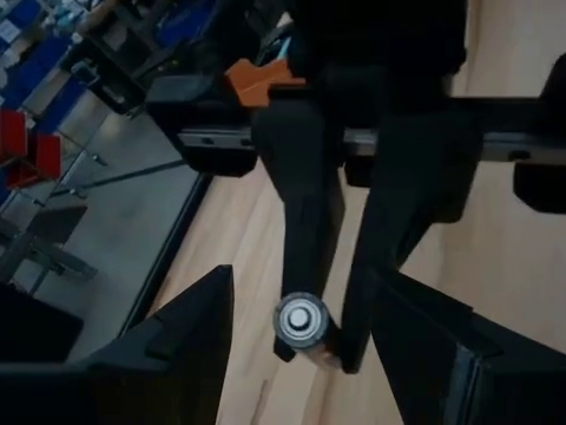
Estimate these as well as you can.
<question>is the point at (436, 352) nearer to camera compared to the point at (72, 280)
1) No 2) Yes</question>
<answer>2</answer>
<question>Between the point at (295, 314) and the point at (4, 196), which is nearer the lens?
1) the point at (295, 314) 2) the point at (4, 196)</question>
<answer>1</answer>
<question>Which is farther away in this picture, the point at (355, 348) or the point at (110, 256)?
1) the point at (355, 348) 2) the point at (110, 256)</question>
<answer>2</answer>
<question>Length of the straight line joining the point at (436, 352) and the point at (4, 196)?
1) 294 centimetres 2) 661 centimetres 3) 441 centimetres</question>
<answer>3</answer>
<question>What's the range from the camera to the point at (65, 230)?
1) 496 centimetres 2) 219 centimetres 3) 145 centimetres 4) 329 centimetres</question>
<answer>4</answer>
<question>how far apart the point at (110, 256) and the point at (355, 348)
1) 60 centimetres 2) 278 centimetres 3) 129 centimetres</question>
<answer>2</answer>
